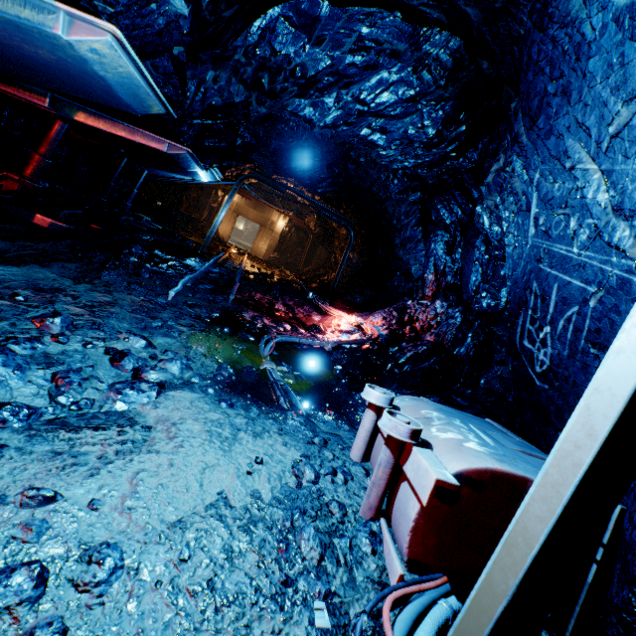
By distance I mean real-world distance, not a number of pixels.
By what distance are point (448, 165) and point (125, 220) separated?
26.3 ft

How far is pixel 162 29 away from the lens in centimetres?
292

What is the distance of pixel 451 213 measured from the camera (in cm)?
728

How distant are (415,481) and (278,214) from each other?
24013 millimetres

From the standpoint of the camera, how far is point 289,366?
181 inches

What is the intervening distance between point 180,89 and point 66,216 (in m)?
3.24

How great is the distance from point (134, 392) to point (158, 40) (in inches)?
129

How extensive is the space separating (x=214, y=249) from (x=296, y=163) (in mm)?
6419

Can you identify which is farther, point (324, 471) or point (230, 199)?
point (230, 199)

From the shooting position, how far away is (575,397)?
274 centimetres

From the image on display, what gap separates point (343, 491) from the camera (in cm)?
220

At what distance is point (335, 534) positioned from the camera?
1815 millimetres

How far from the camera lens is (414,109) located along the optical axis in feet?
14.0

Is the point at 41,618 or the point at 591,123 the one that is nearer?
the point at 41,618

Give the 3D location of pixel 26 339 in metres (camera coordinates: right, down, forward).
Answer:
(-2.03, 0.15, 2.21)

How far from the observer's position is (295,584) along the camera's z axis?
143 centimetres

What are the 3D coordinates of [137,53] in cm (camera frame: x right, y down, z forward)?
(-178, -261, 313)

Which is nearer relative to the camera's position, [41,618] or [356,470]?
[41,618]

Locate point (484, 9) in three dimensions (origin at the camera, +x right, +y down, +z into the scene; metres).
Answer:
(1.74, -3.22, 3.32)

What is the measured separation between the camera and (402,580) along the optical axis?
172 centimetres

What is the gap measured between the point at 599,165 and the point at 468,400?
309 centimetres

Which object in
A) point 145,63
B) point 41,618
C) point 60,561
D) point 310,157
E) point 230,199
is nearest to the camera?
point 41,618

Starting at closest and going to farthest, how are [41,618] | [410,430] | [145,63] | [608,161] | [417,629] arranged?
[41,618]
[417,629]
[410,430]
[608,161]
[145,63]
